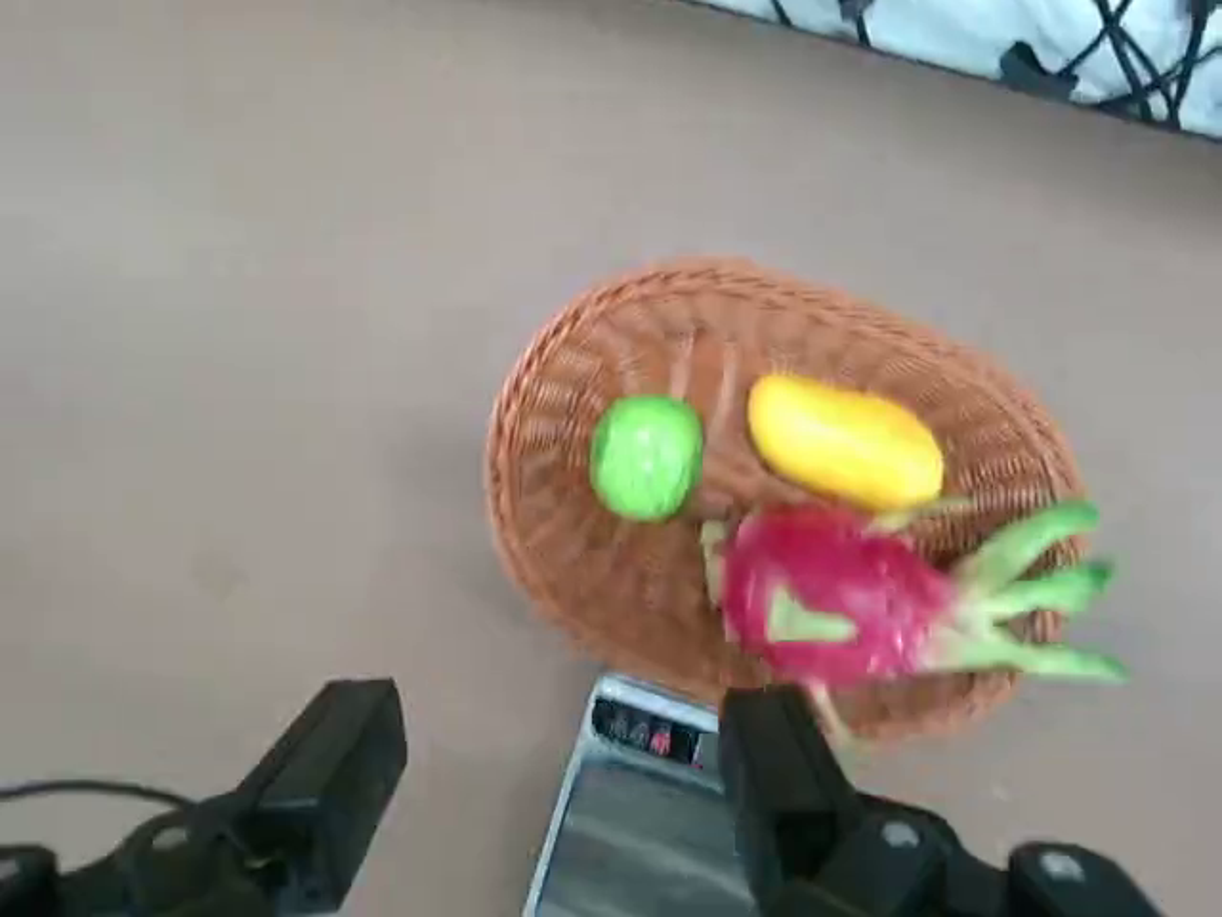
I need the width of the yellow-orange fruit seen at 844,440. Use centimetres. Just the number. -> 6.1
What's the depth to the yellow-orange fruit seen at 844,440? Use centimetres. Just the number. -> 41.2
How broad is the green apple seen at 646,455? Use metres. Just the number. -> 0.065
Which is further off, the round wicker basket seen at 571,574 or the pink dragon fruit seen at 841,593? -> round wicker basket
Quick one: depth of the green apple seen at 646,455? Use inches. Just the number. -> 16.2
